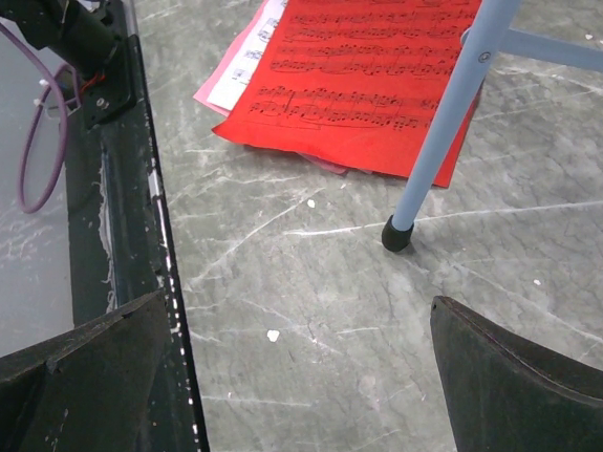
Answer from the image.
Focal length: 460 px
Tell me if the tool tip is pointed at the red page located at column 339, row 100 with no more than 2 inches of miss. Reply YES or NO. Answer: NO.
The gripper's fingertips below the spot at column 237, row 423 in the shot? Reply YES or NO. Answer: NO.
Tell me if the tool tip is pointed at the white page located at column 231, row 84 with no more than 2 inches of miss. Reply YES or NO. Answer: NO.
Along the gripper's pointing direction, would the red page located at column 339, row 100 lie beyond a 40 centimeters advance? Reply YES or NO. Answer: NO.
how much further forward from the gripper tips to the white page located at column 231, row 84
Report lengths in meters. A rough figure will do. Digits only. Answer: 0.33
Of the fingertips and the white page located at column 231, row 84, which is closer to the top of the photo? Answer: The white page located at column 231, row 84.
